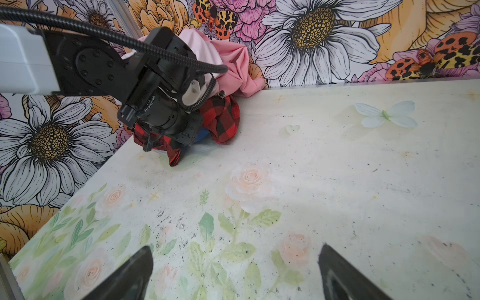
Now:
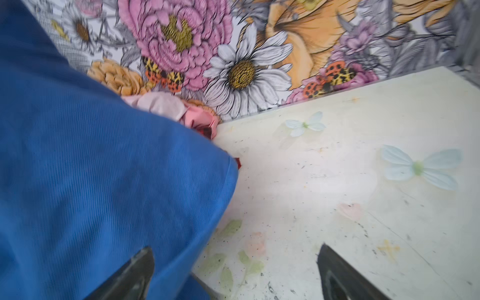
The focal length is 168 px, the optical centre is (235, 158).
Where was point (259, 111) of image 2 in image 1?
[318, 84]
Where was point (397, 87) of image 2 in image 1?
out of view
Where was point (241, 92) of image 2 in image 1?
[303, 54]
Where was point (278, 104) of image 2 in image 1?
[346, 80]
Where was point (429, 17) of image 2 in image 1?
out of view
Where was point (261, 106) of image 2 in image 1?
[322, 77]
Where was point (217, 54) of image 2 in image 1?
out of view
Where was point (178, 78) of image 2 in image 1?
[229, 20]
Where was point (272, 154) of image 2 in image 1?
[330, 143]
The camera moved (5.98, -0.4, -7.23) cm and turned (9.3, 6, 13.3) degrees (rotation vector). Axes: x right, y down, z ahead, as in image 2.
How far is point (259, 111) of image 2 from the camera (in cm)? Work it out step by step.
Match in image 1: (318, 84)
Lens distortion: small, but non-square pixels can throw off triangulation
Depth by eye ≈ 65.0 cm
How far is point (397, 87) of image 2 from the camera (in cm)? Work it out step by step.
Match in image 1: out of view, so can't triangulate
Depth by eye ≈ 43.5 cm
